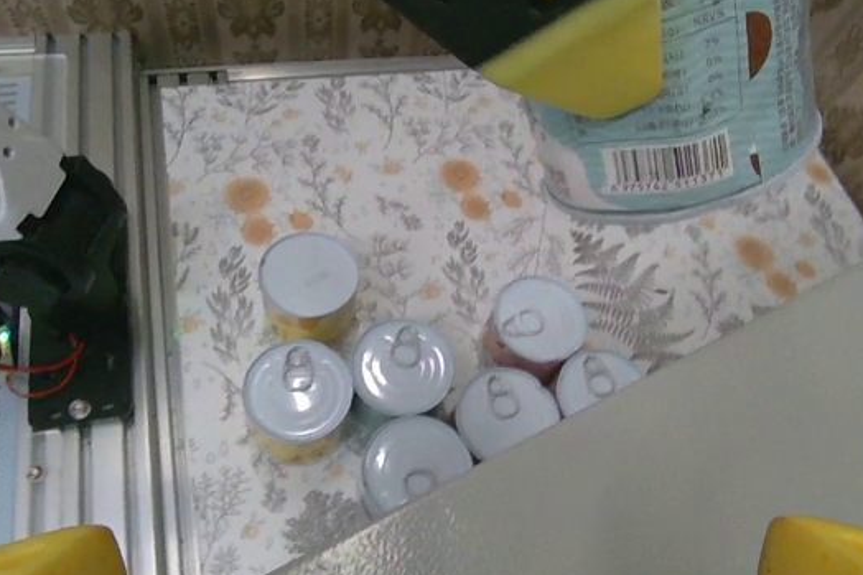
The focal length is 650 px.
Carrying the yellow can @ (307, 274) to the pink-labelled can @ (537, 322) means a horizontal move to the right in the frame.
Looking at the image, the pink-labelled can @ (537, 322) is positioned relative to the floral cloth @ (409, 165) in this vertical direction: down.
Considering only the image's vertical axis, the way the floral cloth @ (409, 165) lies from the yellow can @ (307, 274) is up.
